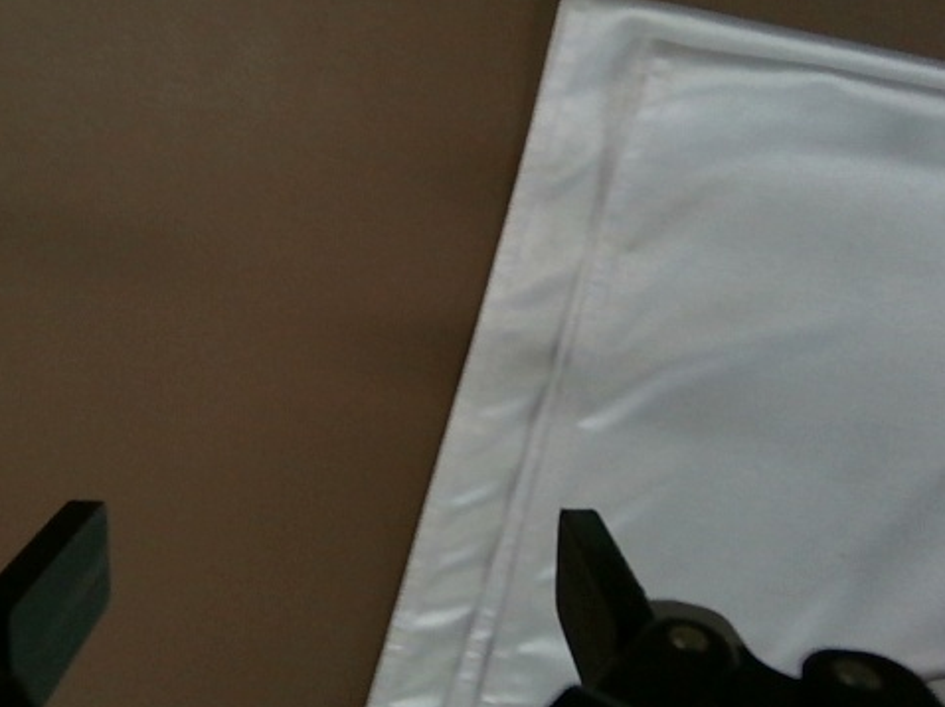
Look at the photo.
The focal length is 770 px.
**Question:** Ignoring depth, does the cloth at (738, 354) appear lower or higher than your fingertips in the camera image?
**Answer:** higher

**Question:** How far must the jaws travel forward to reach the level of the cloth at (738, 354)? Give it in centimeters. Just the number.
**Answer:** 21.0

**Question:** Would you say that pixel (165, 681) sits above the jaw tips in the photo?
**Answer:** no

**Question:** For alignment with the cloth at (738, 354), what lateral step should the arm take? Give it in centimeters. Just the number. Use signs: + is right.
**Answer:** +18.4

